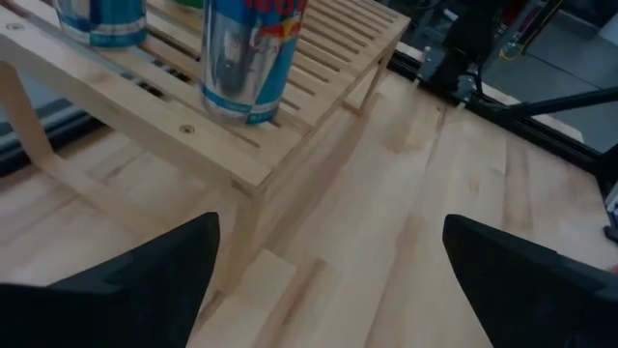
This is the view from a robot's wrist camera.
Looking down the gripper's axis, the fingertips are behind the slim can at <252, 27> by 7.2 cm.
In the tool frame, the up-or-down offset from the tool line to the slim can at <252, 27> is 7.2 cm up.
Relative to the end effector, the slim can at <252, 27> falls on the left.
